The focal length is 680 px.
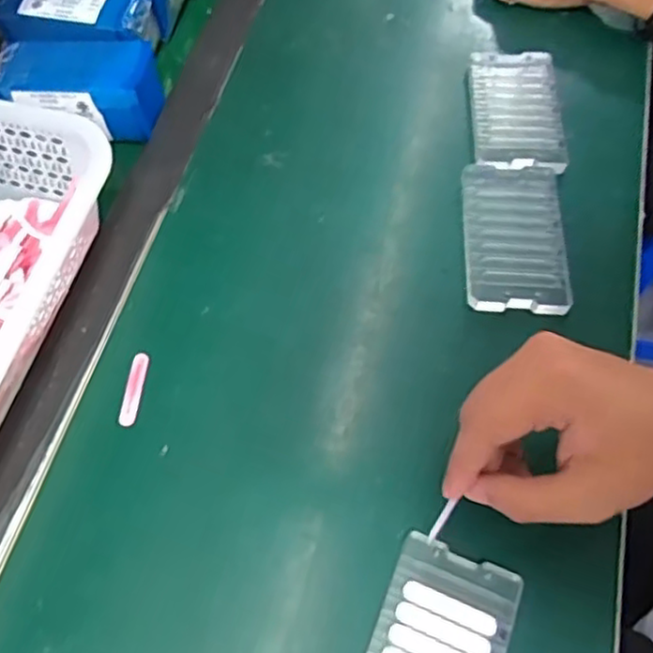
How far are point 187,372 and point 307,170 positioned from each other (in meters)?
0.190

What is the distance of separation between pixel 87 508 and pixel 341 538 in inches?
6.16

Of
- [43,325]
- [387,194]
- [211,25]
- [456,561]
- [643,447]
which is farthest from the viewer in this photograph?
[211,25]

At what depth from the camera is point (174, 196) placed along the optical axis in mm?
538

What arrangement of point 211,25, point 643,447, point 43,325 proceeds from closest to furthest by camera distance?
1. point 643,447
2. point 43,325
3. point 211,25

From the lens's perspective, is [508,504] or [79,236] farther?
[79,236]

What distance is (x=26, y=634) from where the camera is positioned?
383mm

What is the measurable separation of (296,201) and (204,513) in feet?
0.806

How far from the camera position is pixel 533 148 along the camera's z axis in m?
0.545

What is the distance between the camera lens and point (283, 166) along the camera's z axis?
0.538 m

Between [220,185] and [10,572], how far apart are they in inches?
12.25

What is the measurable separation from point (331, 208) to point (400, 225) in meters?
0.054

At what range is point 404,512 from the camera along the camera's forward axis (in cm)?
41.6

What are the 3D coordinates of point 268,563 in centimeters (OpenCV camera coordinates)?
(-3.5, 14.1, 40.8)

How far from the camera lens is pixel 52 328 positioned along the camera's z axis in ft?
1.551

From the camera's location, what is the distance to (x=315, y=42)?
1.977ft

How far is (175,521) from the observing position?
1.354ft

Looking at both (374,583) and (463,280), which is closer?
(374,583)

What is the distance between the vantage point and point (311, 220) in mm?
524

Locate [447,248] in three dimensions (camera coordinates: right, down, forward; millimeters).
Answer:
(89, -58, 504)

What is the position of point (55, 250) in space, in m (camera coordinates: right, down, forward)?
(-0.193, -0.054, 0.475)

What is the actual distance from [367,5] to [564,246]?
1.003 feet

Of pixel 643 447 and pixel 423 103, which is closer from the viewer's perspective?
pixel 643 447
